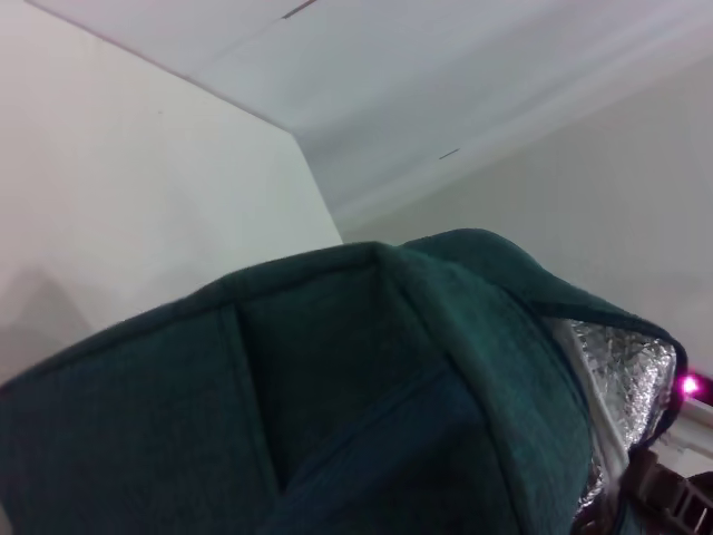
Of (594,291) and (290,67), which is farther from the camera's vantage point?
(594,291)

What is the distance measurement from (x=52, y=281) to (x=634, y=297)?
4.446 ft

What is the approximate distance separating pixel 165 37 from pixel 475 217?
3.489 feet

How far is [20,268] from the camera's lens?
32.5 centimetres

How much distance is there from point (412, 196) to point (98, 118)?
106.5 cm

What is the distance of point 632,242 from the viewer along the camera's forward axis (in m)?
1.445

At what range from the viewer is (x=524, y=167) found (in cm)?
145.7

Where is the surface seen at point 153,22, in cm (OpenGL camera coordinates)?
(-14.0, 17.7, -48.8)

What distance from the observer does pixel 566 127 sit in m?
1.432

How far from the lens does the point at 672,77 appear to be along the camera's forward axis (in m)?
1.377

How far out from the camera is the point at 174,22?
49.8 centimetres

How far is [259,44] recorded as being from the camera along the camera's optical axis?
57.8 centimetres

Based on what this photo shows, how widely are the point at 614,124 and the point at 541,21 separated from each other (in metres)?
0.701

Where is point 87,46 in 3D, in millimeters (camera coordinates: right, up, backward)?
(-176, 151, -460)

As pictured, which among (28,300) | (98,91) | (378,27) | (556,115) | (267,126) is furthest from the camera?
(556,115)

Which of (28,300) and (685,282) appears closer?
(28,300)

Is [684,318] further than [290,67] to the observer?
Yes

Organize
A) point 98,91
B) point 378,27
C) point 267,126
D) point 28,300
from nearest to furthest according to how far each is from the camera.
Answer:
point 28,300, point 98,91, point 378,27, point 267,126

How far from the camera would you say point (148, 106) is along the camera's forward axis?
507mm

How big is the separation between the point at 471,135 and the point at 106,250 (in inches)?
34.55

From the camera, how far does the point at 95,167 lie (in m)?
0.414

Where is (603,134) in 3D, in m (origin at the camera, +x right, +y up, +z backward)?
(0.526, 0.283, -1.421)

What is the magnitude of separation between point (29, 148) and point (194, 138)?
7.97 inches
